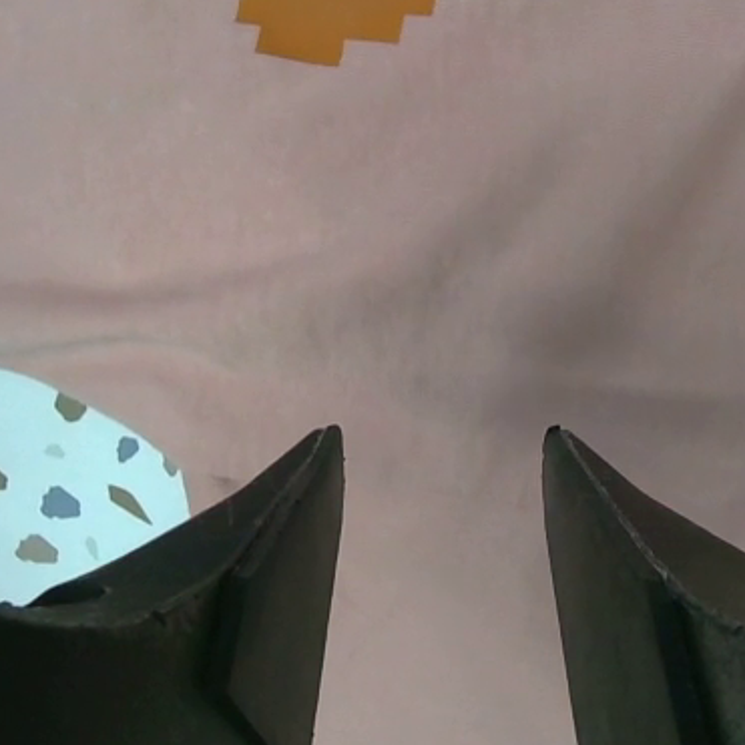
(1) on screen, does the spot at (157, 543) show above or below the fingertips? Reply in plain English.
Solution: The spot at (157, 543) appears below the fingertips in the frame.
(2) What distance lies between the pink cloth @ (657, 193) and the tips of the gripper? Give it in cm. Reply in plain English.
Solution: Straight-line range from the fingertips to the pink cloth @ (657, 193): 7.1 cm.
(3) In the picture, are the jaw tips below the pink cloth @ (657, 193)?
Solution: Yes.
